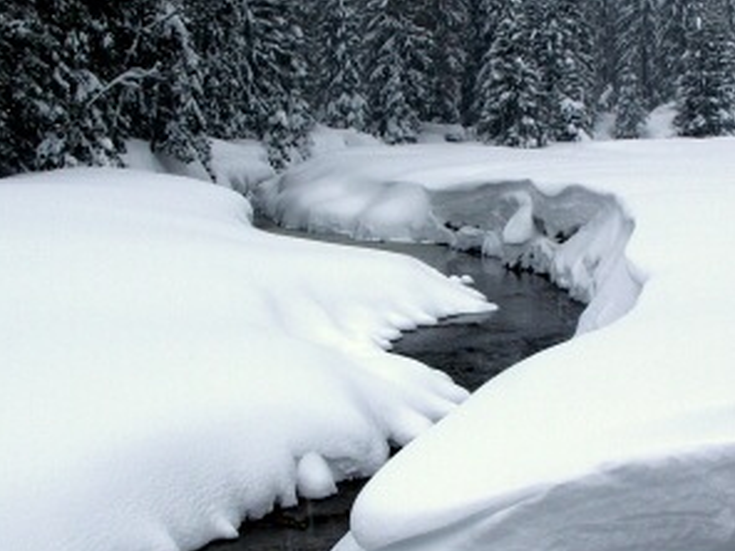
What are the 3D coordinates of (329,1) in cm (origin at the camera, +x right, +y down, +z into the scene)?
(-163, -1243, 4269)

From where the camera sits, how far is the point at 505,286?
21.2m

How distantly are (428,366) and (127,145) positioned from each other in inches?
678

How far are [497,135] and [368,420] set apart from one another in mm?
30583

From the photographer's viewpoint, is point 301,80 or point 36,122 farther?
point 301,80

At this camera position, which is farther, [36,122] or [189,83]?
[189,83]

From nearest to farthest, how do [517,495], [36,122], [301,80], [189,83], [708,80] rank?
[517,495], [36,122], [189,83], [301,80], [708,80]

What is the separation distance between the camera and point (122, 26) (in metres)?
26.4

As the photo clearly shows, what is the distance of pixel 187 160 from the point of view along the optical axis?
29.1 metres

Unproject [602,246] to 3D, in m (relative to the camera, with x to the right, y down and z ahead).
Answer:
(4.84, -0.59, 18.53)

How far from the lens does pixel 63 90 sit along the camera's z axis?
23.8 meters

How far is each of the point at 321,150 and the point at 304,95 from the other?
8.02 feet

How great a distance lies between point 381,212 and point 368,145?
11.9 metres

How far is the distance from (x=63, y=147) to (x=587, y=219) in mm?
12955

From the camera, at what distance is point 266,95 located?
3445 centimetres

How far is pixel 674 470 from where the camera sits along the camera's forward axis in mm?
5631

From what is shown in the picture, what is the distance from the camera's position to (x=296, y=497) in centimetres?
972

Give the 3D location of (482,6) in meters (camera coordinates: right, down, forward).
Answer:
(5.72, -13.14, 45.06)

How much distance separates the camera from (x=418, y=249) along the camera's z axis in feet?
87.1

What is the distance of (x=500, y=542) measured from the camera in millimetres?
5652

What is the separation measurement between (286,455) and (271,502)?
550mm

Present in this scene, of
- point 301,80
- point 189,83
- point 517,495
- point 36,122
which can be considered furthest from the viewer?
point 301,80

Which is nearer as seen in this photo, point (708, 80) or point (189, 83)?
point (189, 83)
